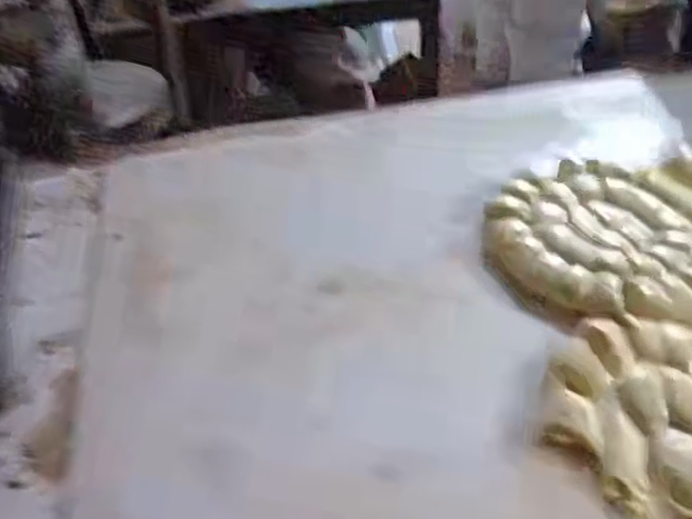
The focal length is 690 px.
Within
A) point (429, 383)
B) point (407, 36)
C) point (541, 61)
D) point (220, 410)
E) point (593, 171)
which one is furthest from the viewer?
point (541, 61)

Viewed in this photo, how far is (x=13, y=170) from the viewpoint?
873 millimetres

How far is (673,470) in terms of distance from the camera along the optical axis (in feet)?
1.90

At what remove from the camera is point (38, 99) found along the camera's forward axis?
1.00 meters

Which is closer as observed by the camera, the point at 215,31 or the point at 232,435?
the point at 232,435

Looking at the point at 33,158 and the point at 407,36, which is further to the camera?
the point at 407,36

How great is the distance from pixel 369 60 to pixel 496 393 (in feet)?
6.41

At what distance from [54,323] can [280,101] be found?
1154 mm

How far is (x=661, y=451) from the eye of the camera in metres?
0.59

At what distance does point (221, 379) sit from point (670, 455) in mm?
387

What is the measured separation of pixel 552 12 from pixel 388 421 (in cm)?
235.3

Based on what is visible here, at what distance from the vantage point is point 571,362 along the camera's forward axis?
654mm

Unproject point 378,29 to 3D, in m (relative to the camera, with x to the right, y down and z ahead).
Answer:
(0.113, -0.803, 2.397)

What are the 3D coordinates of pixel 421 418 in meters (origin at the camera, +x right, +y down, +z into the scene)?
(0.069, 0.147, 0.637)

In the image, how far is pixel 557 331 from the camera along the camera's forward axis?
2.241ft

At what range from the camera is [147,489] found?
1.785ft

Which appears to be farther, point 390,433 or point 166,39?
point 166,39

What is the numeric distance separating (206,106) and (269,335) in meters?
1.25

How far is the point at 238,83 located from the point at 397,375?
51.69 inches

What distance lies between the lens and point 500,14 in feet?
8.96

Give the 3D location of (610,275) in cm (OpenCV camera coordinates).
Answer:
(28.4, 1.7, 74.4)

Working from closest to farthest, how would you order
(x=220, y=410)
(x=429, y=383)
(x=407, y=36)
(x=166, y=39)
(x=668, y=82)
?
(x=220, y=410), (x=429, y=383), (x=668, y=82), (x=166, y=39), (x=407, y=36)

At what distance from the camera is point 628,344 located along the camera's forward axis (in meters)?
0.67
